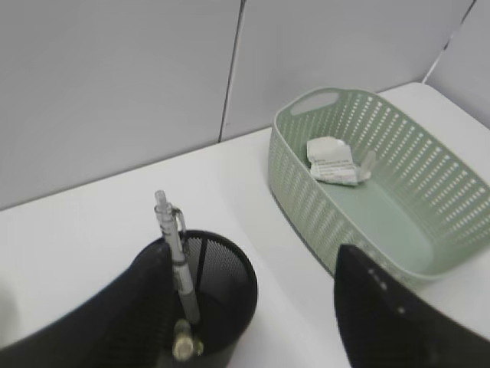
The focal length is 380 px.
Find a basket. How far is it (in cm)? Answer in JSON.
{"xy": [417, 218], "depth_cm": 40.6}
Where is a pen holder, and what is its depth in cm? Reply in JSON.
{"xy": [222, 271], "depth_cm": 28.3}
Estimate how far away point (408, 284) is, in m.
0.286
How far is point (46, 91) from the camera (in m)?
0.287
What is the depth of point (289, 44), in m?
0.393
